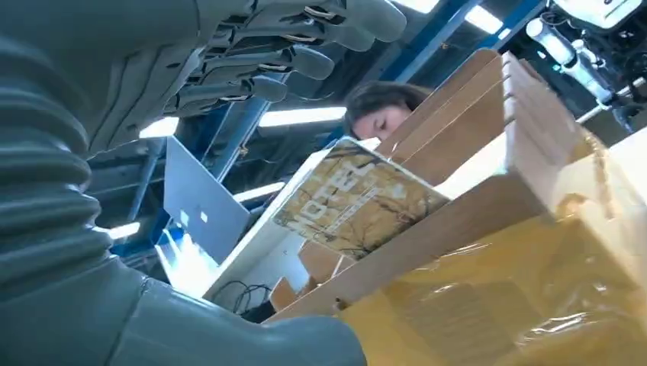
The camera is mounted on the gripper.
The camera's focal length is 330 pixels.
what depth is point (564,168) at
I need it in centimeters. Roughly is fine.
Somewhere near 11 cm.

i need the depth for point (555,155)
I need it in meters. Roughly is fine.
The camera is 0.12 m from point (555,155).

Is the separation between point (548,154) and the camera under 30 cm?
yes

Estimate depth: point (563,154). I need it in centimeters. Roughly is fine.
The camera is 12 cm from point (563,154).

